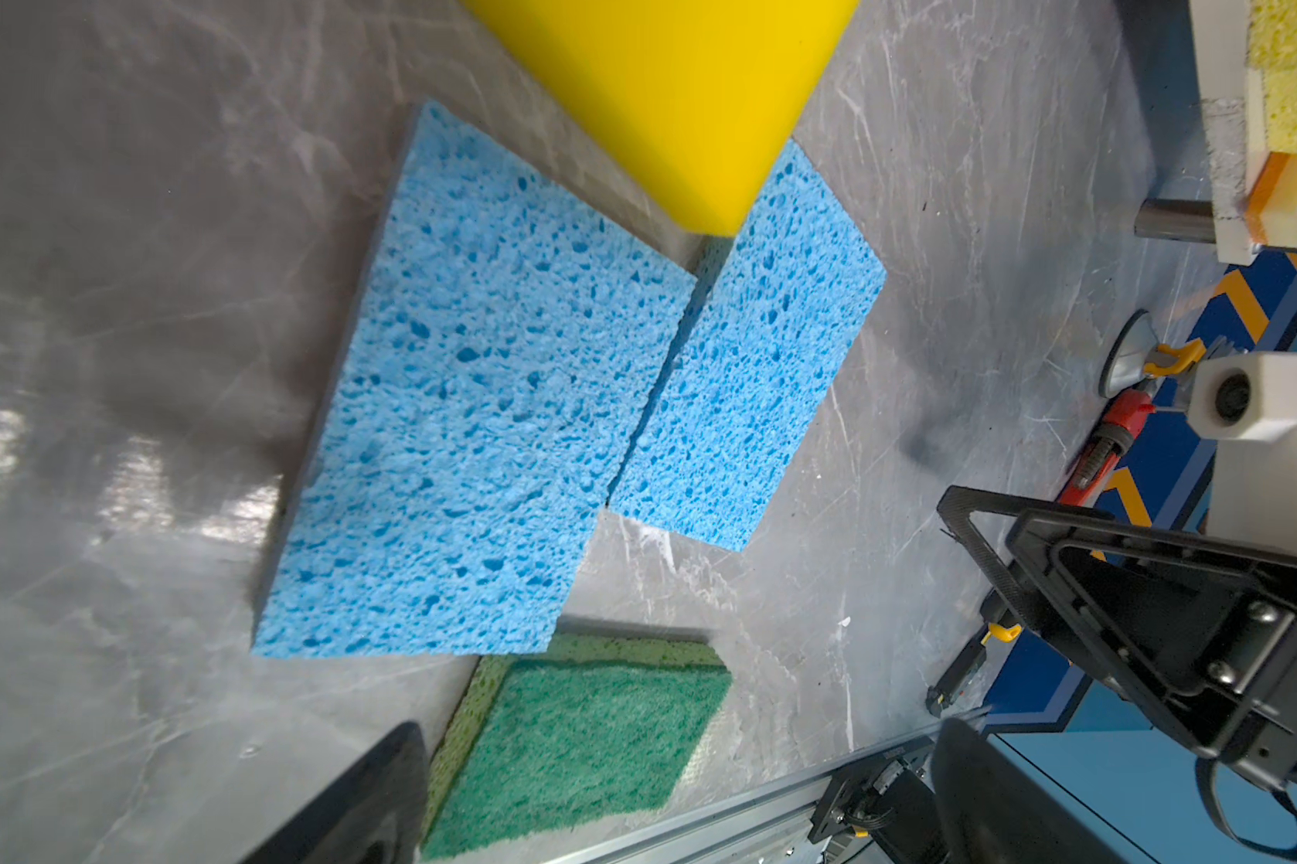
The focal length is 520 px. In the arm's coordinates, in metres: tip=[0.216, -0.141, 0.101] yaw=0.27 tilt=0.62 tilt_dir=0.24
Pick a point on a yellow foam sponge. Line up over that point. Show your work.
Yellow foam sponge: pixel (687, 82)
Where the gripper would land: (521, 540)
Gap right in the image ≈ 0.048 m
Gap up in the image ≈ 0.104 m
Image right, in the arm's axes = (cos(yaw), sin(yaw)) = (cos(0.27), sin(0.27)) = (0.964, 0.267)
Image up, in the arm's axes = (-sin(yaw), cos(yaw)) = (-0.267, 0.964)
Move = gap right × image right + gap up × image up = 0.048 × (0.964, 0.267) + 0.104 × (-0.267, 0.964) = (0.019, 0.113) m
Goal = tip + move = (0.216, -0.141) + (0.019, 0.113) = (0.235, -0.028) m
Distance to move = √(0.019² + 0.113²) = 0.115 m
Already lined up (within 0.02 m)? 0.115 ≥ 0.02, so no
